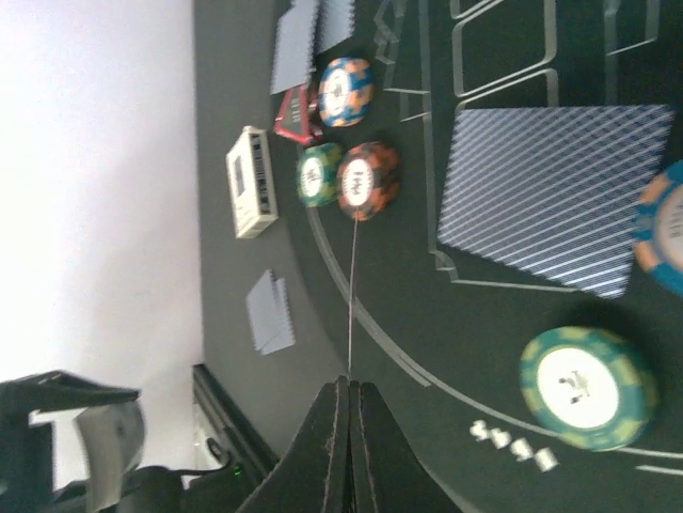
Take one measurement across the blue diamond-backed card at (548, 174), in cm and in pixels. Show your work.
Physical size: about 6.2 cm
Edges: (522, 269), (567, 107)
Size in pixels = sqrt((567 - 522)^2 + (269 - 107)^2) = 168 px
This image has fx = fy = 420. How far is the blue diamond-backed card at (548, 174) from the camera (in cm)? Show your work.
Depth = focal length * physical size / size in pixels = 420 * 6.2 / 168 = 15.5 cm
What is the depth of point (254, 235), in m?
0.427
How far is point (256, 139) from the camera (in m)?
0.391
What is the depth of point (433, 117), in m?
0.206
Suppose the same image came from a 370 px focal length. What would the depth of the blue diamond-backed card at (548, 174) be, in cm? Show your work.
Depth = focal length * physical size / size in pixels = 370 * 6.2 / 168 = 13.7 cm
